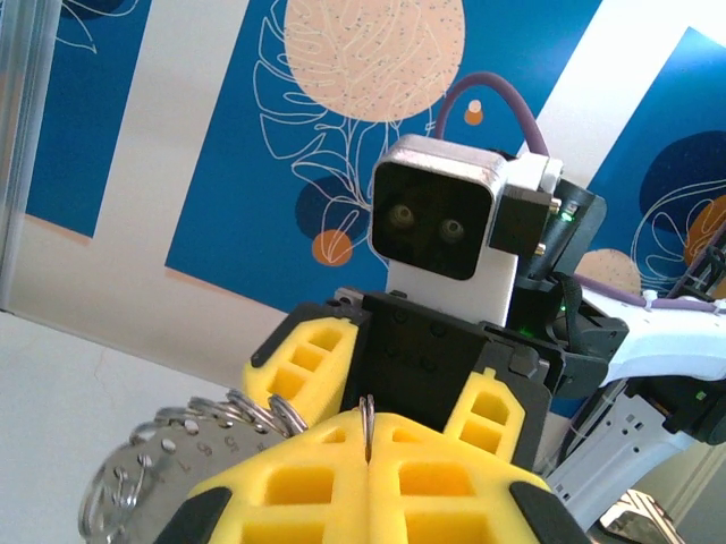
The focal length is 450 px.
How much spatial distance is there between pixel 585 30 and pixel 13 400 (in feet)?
2.834

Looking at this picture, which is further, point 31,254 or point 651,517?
point 651,517

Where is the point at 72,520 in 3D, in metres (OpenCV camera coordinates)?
(-0.292, 0.250, 0.442)

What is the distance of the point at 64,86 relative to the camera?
0.593 m

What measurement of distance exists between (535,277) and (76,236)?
2.254ft

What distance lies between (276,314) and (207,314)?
11.3 cm

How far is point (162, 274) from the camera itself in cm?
69.9

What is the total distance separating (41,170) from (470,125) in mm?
617

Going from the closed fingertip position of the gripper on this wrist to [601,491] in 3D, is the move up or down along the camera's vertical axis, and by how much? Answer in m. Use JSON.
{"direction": "down", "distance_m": 0.187}

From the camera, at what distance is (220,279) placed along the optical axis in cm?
70.6

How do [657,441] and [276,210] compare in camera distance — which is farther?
[276,210]

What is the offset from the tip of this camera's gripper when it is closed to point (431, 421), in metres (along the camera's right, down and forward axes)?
(0.026, 0.026, 0.086)

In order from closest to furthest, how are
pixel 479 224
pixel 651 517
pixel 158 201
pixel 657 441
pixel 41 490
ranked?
pixel 479 224
pixel 657 441
pixel 41 490
pixel 158 201
pixel 651 517

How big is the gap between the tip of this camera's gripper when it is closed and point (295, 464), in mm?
26

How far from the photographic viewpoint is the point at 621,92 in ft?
2.042

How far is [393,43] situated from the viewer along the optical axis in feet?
1.936

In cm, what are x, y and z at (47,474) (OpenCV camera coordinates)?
(-33.7, 21.6, 47.0)

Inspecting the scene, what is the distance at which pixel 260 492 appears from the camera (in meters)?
0.065

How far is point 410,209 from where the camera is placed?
154mm

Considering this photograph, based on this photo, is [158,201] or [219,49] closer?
[219,49]

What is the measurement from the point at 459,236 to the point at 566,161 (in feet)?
1.933

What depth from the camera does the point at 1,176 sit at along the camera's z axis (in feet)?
2.002

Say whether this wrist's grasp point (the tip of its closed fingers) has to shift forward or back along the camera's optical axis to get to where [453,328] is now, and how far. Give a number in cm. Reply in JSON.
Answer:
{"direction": "forward", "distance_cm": 7.5}

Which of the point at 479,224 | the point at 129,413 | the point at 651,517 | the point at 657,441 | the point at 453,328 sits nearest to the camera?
the point at 479,224

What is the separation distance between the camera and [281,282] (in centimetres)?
71.1

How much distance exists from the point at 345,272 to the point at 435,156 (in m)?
0.567

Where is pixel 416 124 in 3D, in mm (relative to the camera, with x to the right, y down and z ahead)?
(75, -208, 629)
